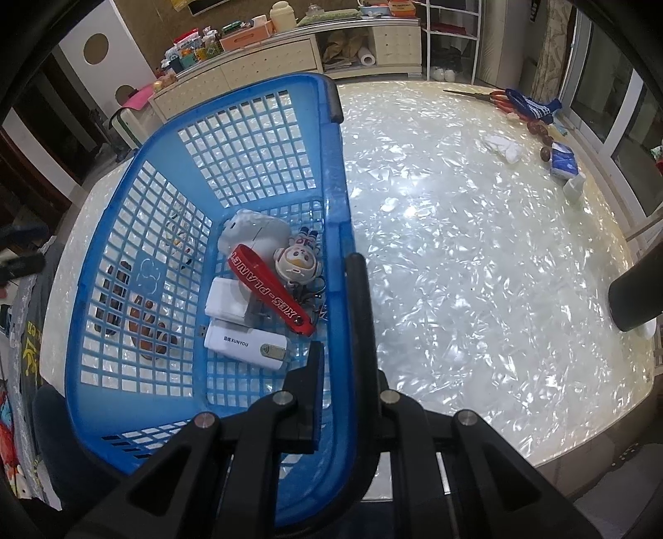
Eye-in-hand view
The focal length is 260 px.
The scene depth at pixel (377, 166) is 274 millimeters.
Straight-line distance, pixel (414, 476) to pixel (292, 176): 267 millimeters.
In terms of distance to the camera, between pixel (446, 449) and pixel (299, 144) the larger belongs to pixel (299, 144).
The distance between the camera and pixel (246, 423) comes out to 65 millimeters.
The camera is separated from pixel (528, 161) by 251 millimeters.
Of pixel (292, 176) and pixel (414, 476), the one with the larger depth is pixel (292, 176).
The direct distance between pixel (446, 449) and pixel (528, 161) works out to 383 millimeters.
